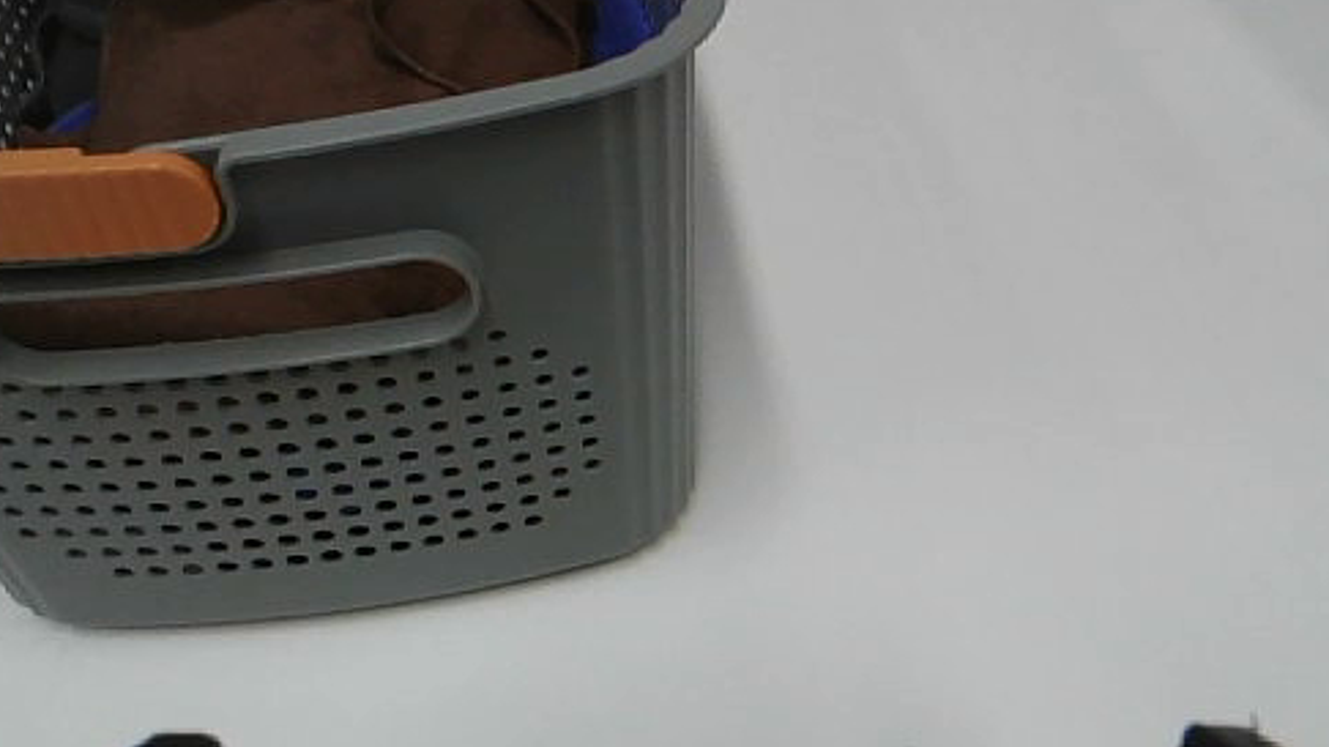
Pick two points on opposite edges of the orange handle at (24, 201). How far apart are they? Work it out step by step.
Physical size ≈ 2.4 cm
Opposite edges: (23, 148), (26, 261)
Size in pixels = √((26 - 23)² + (261 - 148)²) = 113 px
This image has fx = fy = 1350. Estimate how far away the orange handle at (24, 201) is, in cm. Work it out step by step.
Depth = focal length · physical size / size in pixels = 1350 · 2.4 / 113 = 28.7 cm
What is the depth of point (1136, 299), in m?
0.526
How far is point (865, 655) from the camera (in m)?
0.423
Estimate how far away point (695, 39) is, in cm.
30.0
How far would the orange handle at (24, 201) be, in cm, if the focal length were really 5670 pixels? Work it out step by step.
Depth = focal length · physical size / size in pixels = 5670 · 2.4 / 113 = 120.4 cm
